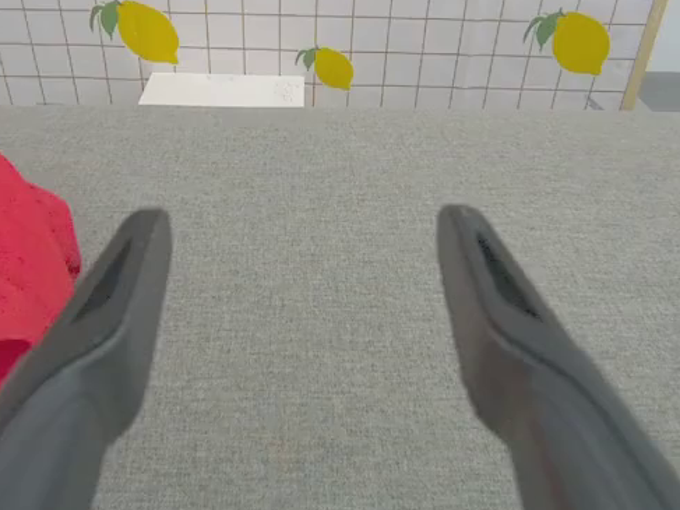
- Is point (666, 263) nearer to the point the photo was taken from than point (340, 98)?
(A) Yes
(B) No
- A
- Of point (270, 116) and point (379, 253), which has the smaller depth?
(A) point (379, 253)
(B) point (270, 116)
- A
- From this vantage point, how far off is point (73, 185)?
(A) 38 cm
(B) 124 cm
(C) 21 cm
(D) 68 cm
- A
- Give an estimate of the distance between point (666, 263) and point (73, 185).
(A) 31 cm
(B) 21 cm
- A
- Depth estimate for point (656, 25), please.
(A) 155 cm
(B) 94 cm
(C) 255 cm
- B
